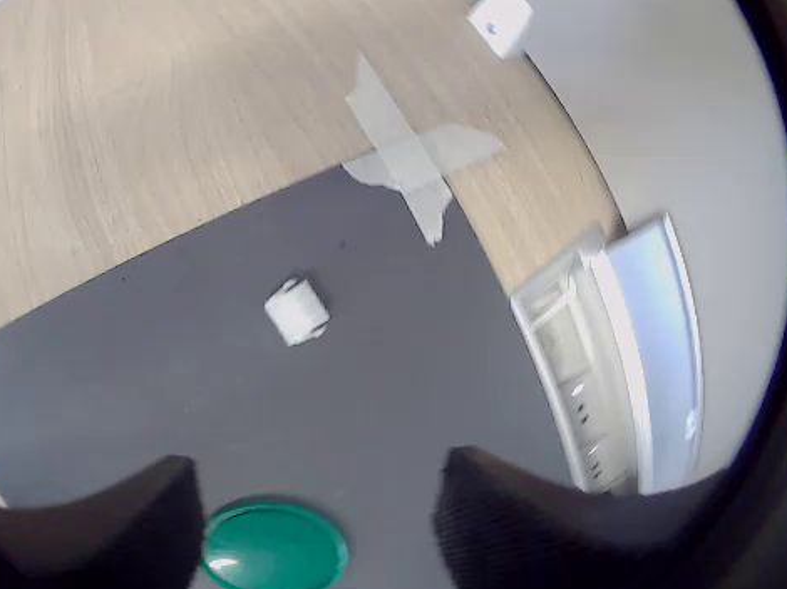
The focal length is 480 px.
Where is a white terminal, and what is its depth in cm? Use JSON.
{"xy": [298, 308], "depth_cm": 23.8}
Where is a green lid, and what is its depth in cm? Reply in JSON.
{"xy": [275, 551], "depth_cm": 19.7}
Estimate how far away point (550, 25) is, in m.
0.287
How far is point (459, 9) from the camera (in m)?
0.351
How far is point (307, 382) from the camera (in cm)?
23.7
